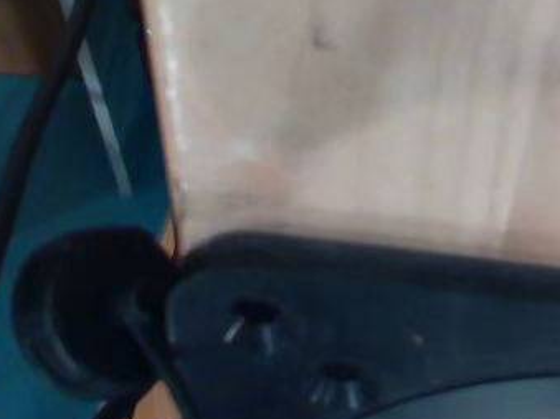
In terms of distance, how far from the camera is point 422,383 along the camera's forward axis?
0.443ft

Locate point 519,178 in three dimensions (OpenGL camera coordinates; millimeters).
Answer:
(27, 4, -112)

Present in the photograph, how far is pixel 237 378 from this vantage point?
140 mm

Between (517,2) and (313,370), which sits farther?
(313,370)

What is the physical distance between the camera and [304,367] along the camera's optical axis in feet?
0.446

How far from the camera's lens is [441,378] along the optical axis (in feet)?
0.439

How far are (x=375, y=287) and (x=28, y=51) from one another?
1.121m

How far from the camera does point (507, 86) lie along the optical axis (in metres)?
0.104

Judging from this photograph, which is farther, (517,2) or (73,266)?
(73,266)

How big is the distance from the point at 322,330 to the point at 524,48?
0.047m

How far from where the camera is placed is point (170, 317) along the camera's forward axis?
0.434 ft

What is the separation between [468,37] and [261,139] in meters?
0.027

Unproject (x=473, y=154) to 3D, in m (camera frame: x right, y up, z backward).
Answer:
(0.021, 0.006, -0.111)

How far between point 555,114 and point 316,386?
54 millimetres

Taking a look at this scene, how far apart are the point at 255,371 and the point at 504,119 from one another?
53mm

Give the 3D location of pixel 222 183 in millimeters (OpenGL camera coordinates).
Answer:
(-7, 3, -121)

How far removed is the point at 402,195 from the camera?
11.7 cm

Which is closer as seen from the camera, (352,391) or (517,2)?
(517,2)

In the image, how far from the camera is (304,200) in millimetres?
121

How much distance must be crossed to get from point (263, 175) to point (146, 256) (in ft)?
0.099

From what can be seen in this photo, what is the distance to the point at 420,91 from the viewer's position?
106 mm
